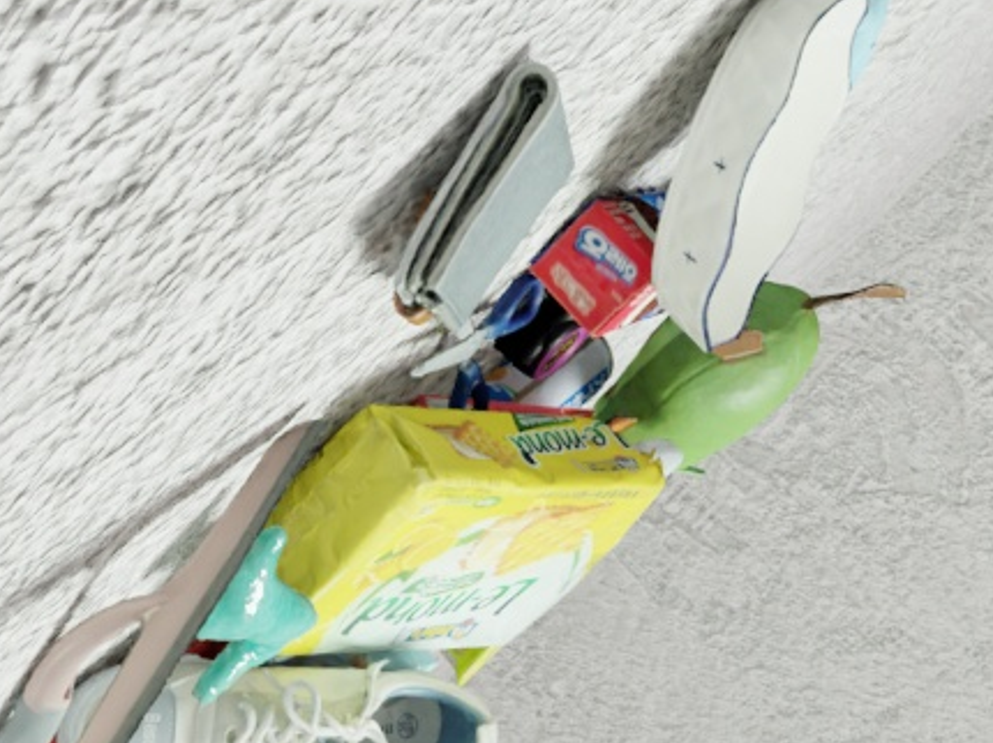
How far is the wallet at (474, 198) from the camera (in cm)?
85.7
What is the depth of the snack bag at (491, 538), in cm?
114.2
